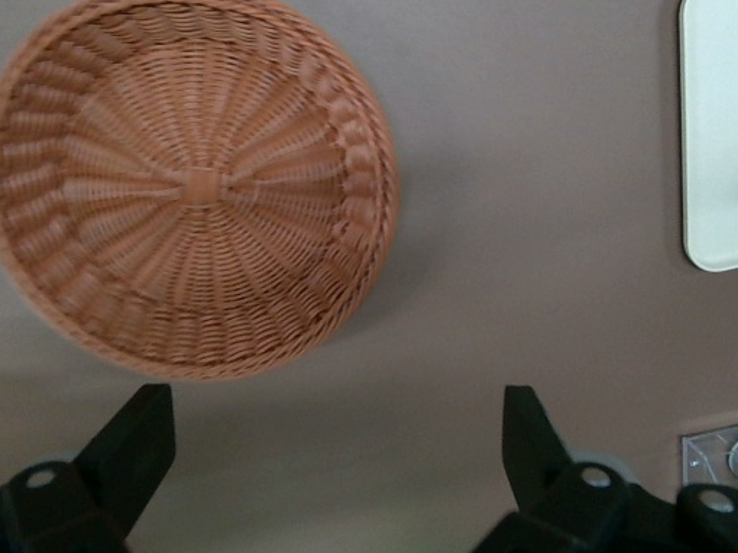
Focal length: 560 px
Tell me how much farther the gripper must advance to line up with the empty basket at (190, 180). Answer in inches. Close to 11.3 in.
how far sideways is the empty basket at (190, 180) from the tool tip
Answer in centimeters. I'd say 13.9 cm left.
